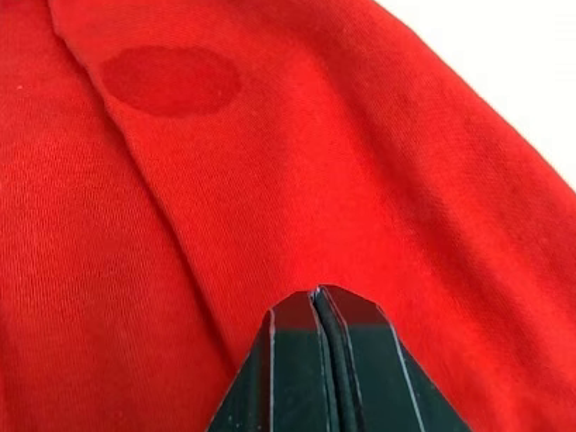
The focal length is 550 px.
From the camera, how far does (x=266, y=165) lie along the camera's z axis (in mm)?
116

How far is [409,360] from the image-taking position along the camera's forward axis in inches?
2.69

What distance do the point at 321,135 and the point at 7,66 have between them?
84 millimetres

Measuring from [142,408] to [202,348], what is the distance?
0.046 ft

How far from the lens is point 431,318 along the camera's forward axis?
99mm

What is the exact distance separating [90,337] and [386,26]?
98 millimetres

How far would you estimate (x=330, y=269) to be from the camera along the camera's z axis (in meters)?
0.102

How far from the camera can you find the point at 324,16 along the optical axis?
0.460ft

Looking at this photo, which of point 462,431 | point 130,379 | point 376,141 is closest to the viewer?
point 462,431

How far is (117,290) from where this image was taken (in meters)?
0.099

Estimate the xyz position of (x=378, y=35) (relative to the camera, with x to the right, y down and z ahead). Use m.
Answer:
(0.021, -0.043, 0.134)

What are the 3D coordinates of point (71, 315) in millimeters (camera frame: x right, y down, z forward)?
(-38, 18, 95)

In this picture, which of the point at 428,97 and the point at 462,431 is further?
the point at 428,97

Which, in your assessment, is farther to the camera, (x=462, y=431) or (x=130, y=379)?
(x=130, y=379)

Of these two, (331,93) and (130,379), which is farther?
(331,93)

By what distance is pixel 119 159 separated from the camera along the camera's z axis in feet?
0.397

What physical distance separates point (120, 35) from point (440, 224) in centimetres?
9.7

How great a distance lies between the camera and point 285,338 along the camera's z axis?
71 millimetres

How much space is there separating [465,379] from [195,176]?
65mm

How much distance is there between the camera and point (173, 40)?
0.147m

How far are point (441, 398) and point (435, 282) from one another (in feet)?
0.136

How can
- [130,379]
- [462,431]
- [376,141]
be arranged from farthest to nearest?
[376,141]
[130,379]
[462,431]

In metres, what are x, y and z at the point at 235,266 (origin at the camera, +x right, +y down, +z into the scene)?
(-0.009, 0.009, 0.100)
